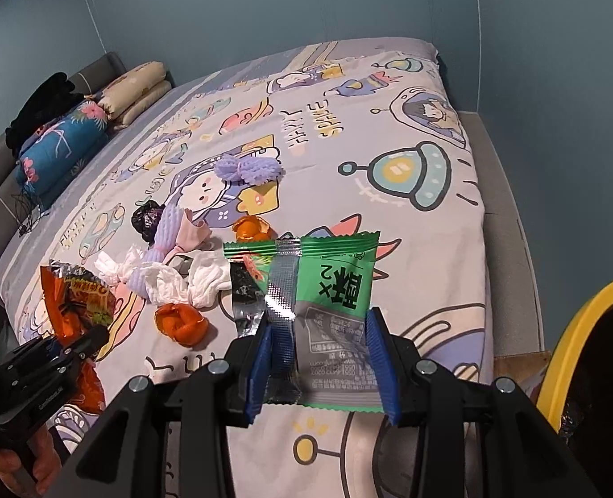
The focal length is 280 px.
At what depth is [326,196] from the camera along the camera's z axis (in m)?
0.379

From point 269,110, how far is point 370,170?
1.338ft

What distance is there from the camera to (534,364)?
0.295 meters

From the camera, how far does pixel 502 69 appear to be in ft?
2.492

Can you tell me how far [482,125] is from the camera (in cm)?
117.6

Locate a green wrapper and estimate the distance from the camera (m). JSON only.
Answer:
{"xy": [324, 293], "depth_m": 0.115}

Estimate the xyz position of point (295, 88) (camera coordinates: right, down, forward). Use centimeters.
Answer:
(-4.0, -47.6, 71.3)

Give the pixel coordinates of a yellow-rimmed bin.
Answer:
[609, 293]

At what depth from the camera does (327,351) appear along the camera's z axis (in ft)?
0.345

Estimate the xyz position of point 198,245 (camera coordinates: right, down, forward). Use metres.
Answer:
(-0.155, -0.005, 0.371)

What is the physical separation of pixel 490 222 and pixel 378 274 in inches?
31.53

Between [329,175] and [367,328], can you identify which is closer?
[367,328]

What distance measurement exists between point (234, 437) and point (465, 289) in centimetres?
26.8

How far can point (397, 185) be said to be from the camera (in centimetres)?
35.2

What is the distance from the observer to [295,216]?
0.373 meters

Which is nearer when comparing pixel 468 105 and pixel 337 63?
pixel 337 63

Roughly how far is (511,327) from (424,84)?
2.316 ft

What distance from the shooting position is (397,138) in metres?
0.423

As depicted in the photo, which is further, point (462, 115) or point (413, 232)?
point (462, 115)
